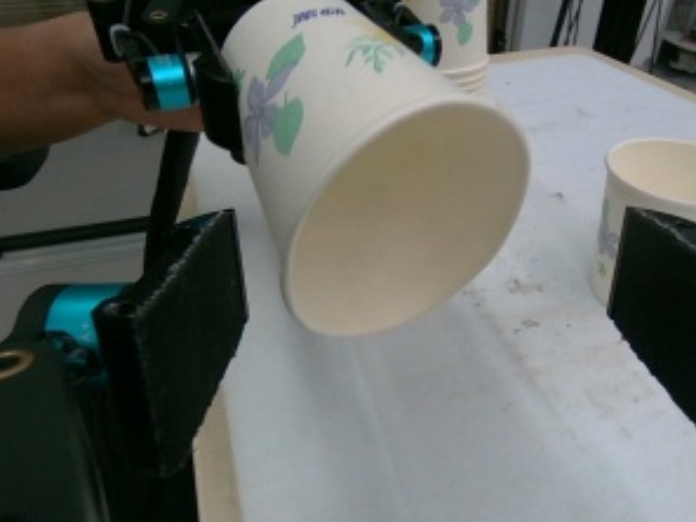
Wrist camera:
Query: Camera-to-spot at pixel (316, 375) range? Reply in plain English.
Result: The camera sees the spot at pixel (316, 375) at a depth of 25 cm.
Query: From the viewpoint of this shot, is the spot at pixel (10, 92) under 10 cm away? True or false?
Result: false
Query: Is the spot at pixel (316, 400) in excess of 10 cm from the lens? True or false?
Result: true
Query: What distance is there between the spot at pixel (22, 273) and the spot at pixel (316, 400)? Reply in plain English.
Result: The distance of the spot at pixel (22, 273) from the spot at pixel (316, 400) is about 153 cm.
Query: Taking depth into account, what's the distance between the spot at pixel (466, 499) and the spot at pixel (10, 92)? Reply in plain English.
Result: From the spot at pixel (466, 499) to the spot at pixel (10, 92) it is 31 cm.
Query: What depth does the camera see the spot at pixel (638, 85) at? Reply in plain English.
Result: The distance from the camera to the spot at pixel (638, 85) is 55 cm.
